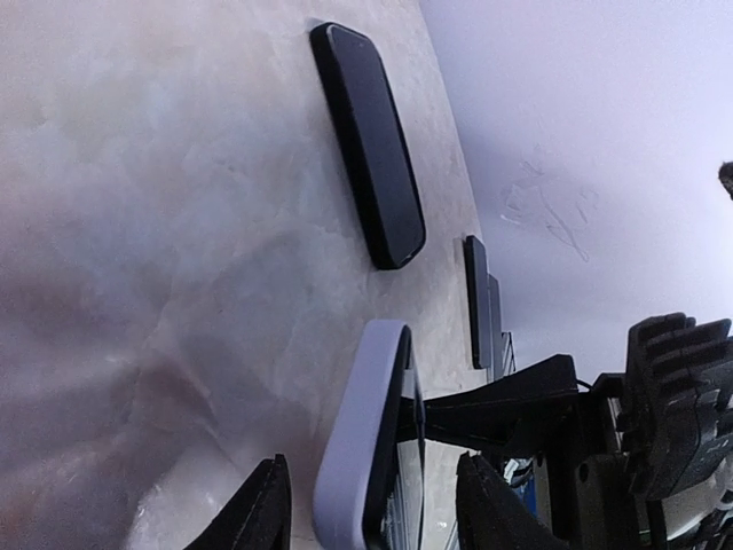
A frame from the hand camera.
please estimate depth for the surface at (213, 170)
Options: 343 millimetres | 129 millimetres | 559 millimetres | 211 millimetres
129 millimetres
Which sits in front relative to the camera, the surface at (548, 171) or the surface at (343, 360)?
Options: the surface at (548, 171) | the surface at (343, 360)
the surface at (343, 360)
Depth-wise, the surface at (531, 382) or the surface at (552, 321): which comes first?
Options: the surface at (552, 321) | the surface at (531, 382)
the surface at (531, 382)
